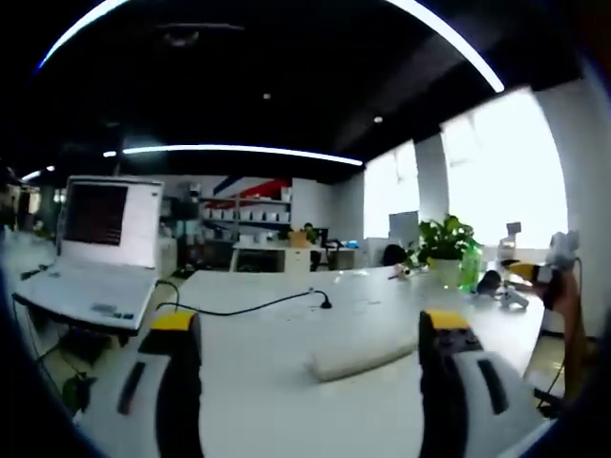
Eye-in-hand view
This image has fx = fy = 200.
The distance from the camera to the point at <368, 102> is 2453 millimeters.
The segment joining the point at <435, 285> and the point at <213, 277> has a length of 1130 millimeters.
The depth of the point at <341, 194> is 5540 millimeters.
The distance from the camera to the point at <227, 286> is 784 millimeters.
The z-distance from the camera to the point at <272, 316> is 536 millimeters.
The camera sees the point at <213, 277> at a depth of 906 millimeters.
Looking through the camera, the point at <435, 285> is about 846 millimeters away.
